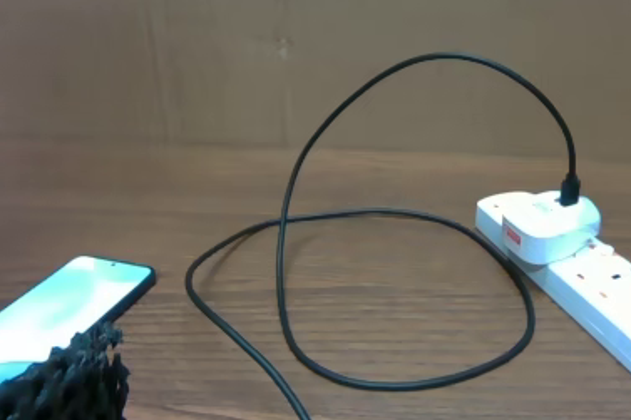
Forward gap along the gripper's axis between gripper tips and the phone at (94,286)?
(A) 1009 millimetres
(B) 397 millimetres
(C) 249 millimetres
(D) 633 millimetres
C
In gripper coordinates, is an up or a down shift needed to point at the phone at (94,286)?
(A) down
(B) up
A
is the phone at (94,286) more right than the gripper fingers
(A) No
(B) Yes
A
